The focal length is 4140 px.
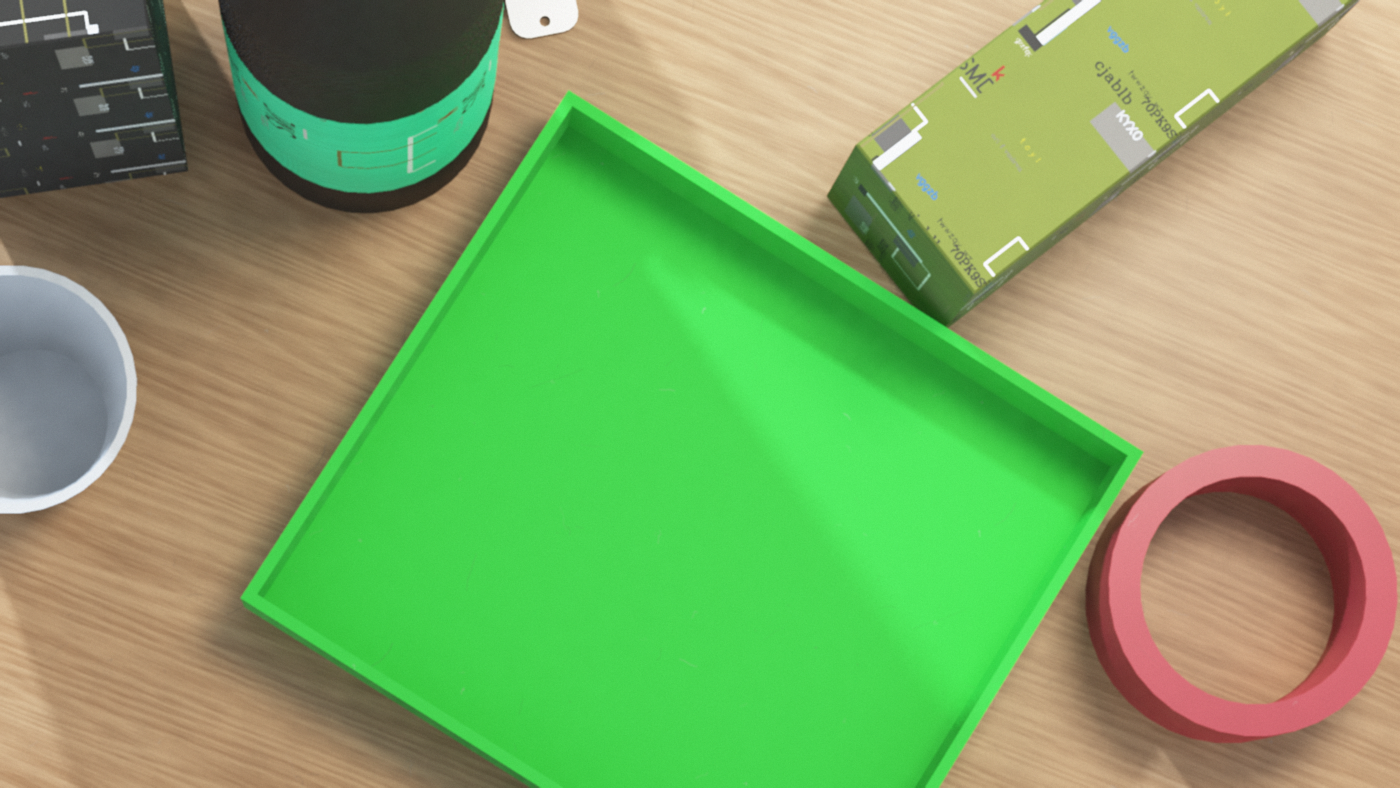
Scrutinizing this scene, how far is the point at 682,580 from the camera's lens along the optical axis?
1405 mm

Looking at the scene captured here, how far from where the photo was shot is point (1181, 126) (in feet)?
4.411

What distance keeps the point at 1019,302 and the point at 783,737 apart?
17.2 centimetres

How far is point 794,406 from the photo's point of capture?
1.415 m

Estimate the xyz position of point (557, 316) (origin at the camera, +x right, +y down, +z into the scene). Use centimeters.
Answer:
(-4.9, -2.6, 141.3)

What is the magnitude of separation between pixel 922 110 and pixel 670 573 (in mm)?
185

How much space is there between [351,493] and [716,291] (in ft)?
0.468

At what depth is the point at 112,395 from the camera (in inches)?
53.90

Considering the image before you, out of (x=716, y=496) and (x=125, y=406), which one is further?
(x=716, y=496)

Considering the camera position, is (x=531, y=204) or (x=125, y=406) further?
(x=531, y=204)

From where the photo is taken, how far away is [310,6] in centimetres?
116.7

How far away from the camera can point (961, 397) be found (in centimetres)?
142.0

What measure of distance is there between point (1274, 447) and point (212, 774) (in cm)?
37.2

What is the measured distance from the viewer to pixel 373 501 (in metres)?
1.400

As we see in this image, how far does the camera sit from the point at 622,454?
140.9 centimetres

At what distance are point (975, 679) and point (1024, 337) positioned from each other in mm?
120

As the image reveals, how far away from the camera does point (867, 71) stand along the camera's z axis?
143.6 centimetres

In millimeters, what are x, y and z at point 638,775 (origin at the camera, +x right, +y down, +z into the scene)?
(-21, 129, 1395)

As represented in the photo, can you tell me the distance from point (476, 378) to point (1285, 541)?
28.4 cm

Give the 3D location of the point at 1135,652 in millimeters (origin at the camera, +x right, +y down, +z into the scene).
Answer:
(144, 85, 1367)
